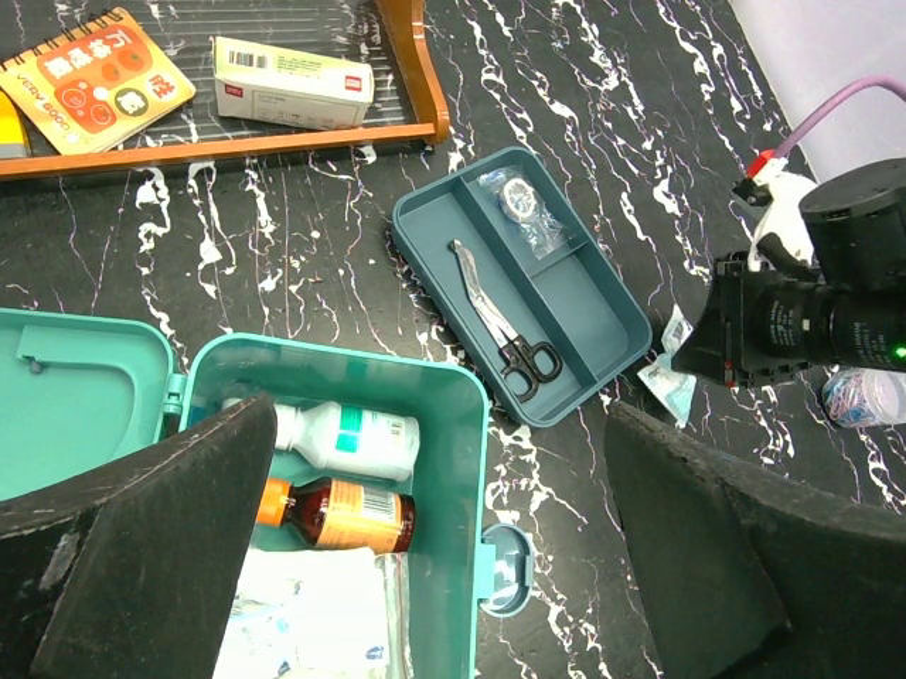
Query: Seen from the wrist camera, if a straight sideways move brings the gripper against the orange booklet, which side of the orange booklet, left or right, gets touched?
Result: Right.
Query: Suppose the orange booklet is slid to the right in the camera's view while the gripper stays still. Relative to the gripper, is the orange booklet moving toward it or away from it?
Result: Toward it.
